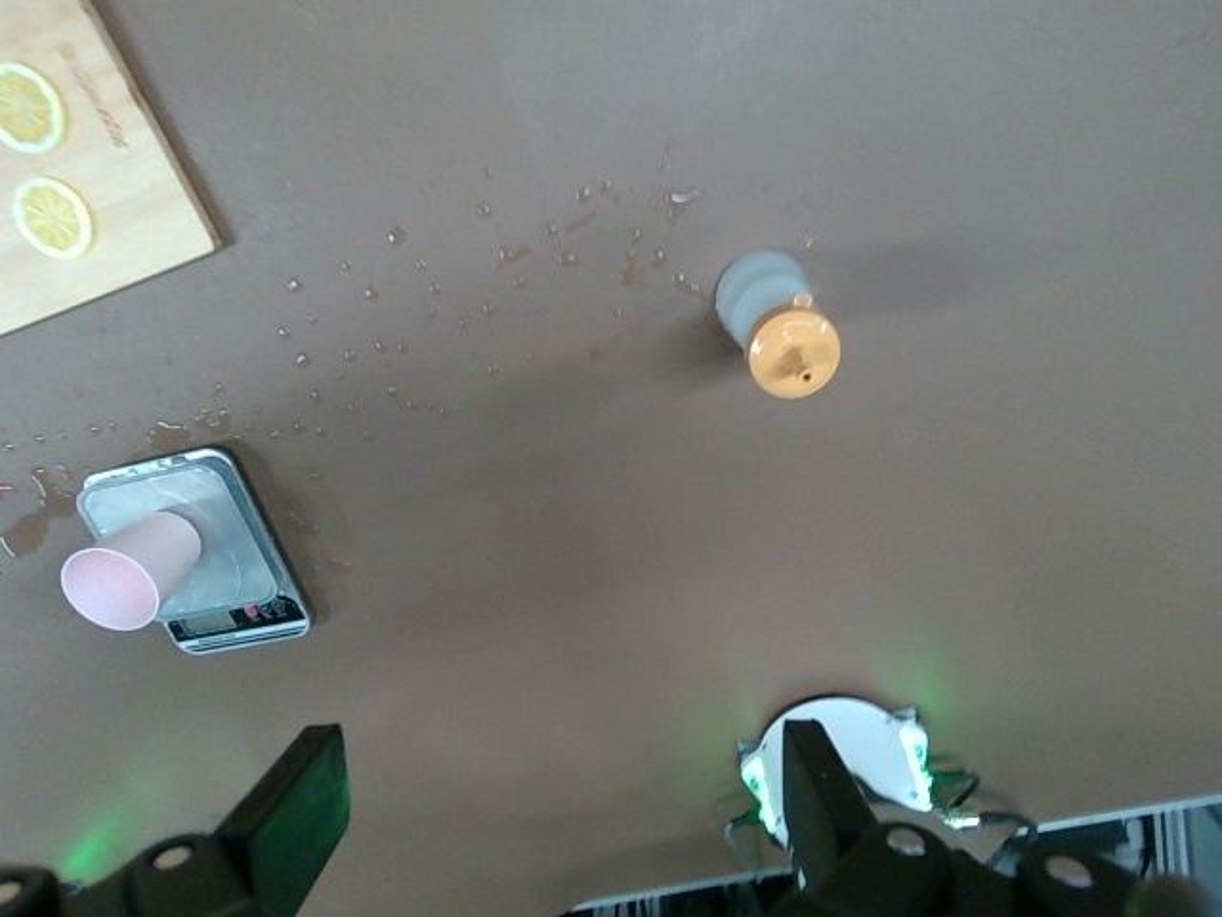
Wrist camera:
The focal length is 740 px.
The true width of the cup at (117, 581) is 71 mm.
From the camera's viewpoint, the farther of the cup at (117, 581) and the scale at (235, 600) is the scale.
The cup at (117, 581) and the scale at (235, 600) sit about 119 mm from each other.
